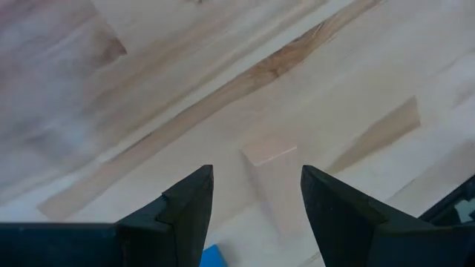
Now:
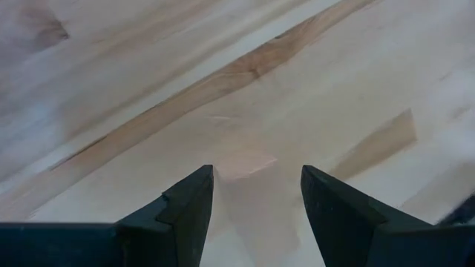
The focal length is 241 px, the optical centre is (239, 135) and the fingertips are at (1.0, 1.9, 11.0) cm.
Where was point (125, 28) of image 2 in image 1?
[169, 42]
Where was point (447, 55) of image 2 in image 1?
[449, 46]
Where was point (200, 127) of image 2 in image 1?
[230, 120]
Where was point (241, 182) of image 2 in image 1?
[265, 166]
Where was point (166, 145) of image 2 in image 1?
[203, 137]
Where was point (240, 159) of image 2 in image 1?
[264, 147]
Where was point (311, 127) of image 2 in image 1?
[323, 117]
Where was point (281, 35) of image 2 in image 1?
[298, 38]
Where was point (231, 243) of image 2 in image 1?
[257, 218]
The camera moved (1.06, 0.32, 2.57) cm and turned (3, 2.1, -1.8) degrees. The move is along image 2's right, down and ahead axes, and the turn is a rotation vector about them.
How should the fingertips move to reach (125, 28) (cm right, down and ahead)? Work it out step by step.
Same point in image 1: (169, 42)
Lens distortion: small
Without the rotation = (169, 42) rotated by (-3, -2.1, 1.8) degrees = (163, 53)
Shift in x = 163 - 125 = 38 px
Pixels from centre = 163 - 239 = -76 px
Depth = (focal length * move right - pixels from centre * move ahead) / shift = (241 * 1.06 - (-76) * 2.57) / 38 = (255.46 - (-195.32)) / 38 = 450.78 / 38 = 11.9 cm
Right of the camera = (x - centre x) * depth / focal length = (125 - 239) * 11.9 / 241 = -5.6 cm
Down from the camera = (y - centre y) * depth / focal length = (28 - 135) * 11.9 / 241 = -5.3 cm
From the fingertips = (right, down, depth) - fingertips = (-5.6, -5.3, 11.9) - (1.0, 1.9, 11.0) = (-6.6, -7.2, 0.9) cm
Between the fingers? no
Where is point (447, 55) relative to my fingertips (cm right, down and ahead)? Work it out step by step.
Same point in image 1: (449, 46)
Lens distortion: small
Without the rotation = (449, 46) rotated by (-3, -2.1, 1.8) degrees = (433, 69)
Shift in x = 433 - 447 = -14 px
Pixels from centre = 433 - 239 = 194 px
Depth = (focal length * move right - pixels from centre * move ahead) / shift = (241 * 1.06 - 194 * 2.57) / (-14) = (255.46 - 498.58) / (-14) = -243.12 / (-14) = 17.4 cm
Right of the camera ~ 15.2 cm
Down from the camera ~ -5.9 cm
From the fingertips = (right, down, depth) - fingertips = (15.2, -5.9, 17.4) - (1.0, 1.9, 11.0) = (14.2, -7.8, 6.4) cm
Between the fingers? no
